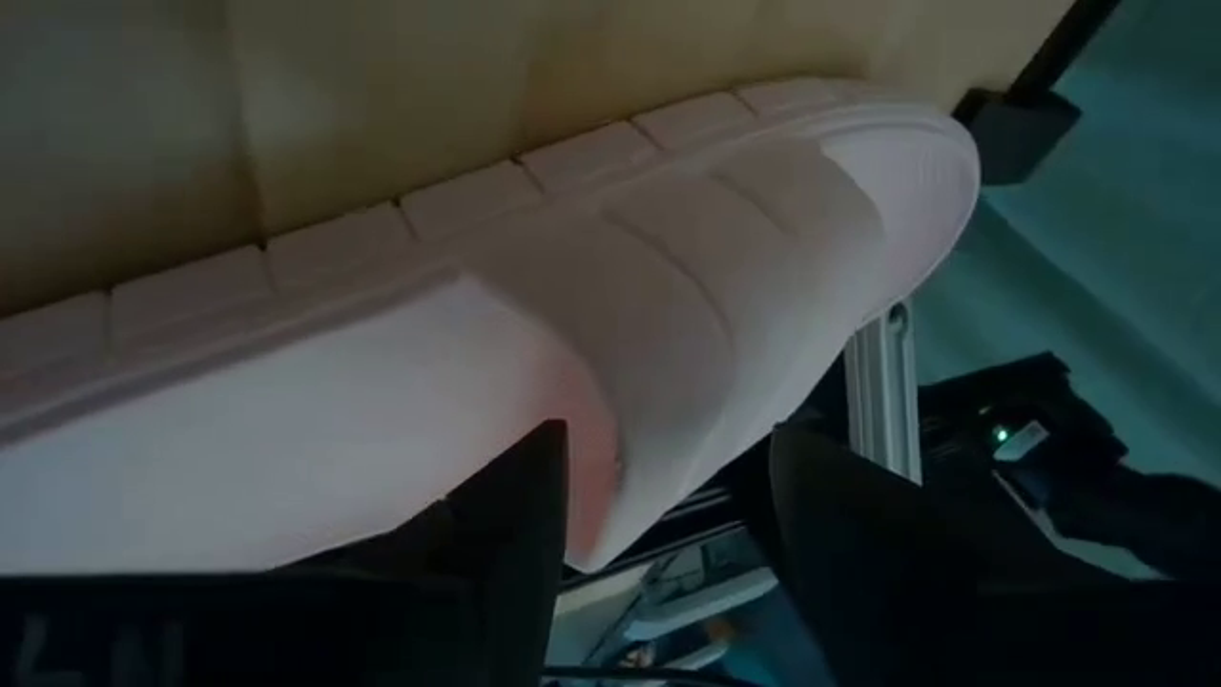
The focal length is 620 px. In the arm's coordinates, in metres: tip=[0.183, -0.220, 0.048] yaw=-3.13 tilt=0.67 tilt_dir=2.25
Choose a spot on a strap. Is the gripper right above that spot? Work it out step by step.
Strap: pixel (630, 382)
Going straight down, the gripper lands at: (547, 264)
Error right in the image ≈ -0.004 m
Error up in the image ≈ 0.016 m (measured in the arm's xy plane; from this camera angle, the point appears below the landing spot)
Image right, in the arm's axes = (cos(yaw), sin(yaw)) = (cos(-3.13), sin(-3.13)) = (-1.000, -0.012)
Image up, in the arm's axes = (-sin(yaw), cos(yaw)) = (0.012, -1.000)
Move = error right × image right + error up × image up = -0.004 × (-1.000, -0.012) + 0.016 × (0.012, -1.000) = (0.004, -0.016) m
Target = tip + move = (0.183, -0.220) + (0.004, -0.016) = (0.187, -0.236) m
Length of the move = √(0.004² + (-0.016)²) = 0.016 m
Lined up (within 0.02 m)? 0.016 < 0.02, so yes
